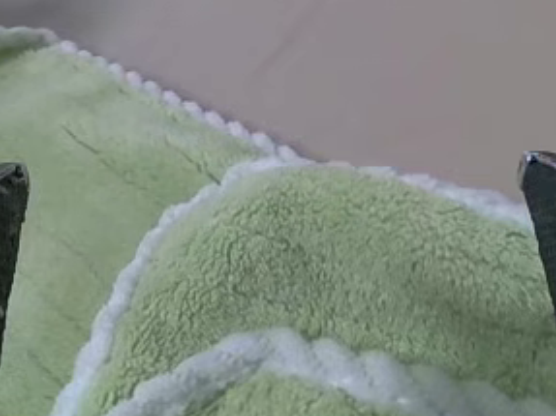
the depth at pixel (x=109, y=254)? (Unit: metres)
0.191 metres.
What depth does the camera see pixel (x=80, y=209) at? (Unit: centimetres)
20.5 centimetres.
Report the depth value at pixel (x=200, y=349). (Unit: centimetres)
14.5 centimetres.
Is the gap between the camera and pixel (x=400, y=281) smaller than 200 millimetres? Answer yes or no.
Yes.
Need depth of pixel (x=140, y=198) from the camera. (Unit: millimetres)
201 millimetres.
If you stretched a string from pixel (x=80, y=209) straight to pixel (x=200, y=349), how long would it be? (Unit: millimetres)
76 millimetres.
